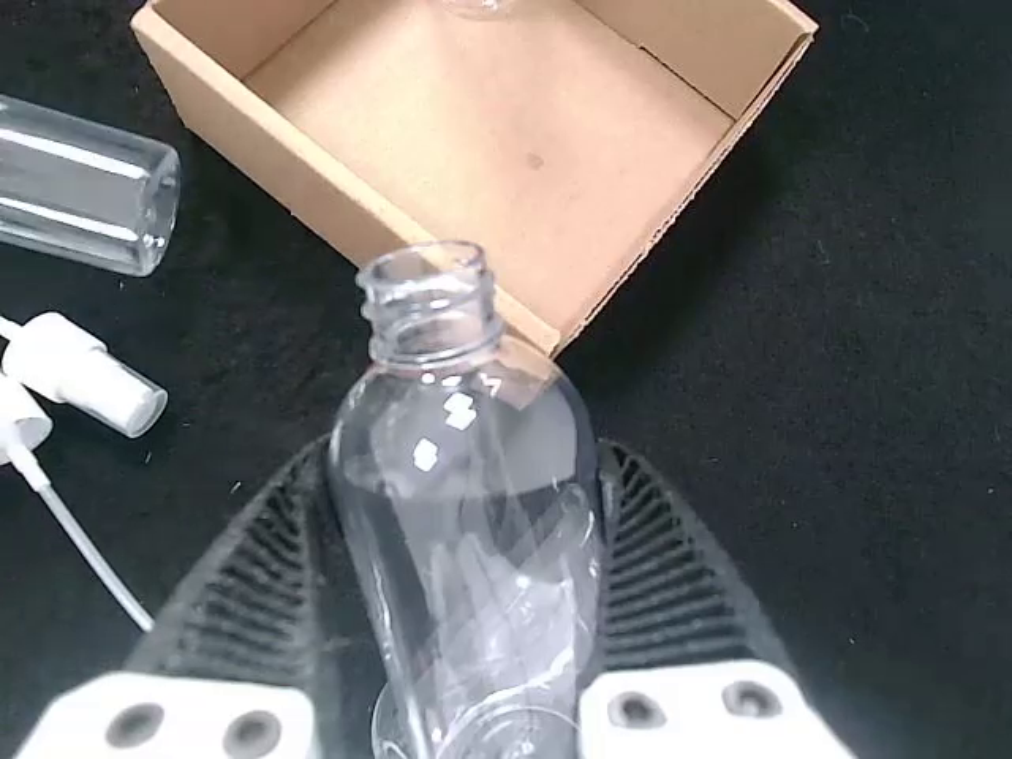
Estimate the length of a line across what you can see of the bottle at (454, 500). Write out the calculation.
Actual span ≈ 4.3 cm
Edge pixels: (334, 500), (598, 500)
Apparent span = 598 − 334 = 264 px
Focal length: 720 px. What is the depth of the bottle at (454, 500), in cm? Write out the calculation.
Depth = focal length × actual span ÷ apparent span = 720 × 4.3 ÷ 264 = 11.7 cm
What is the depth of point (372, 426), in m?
0.115
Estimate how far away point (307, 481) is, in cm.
11.5
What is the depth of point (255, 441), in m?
0.230
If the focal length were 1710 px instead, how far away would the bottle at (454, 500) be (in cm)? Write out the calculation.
Depth = focal length × actual span ÷ apparent span = 1710 × 4.3 ÷ 264 = 27.9 cm
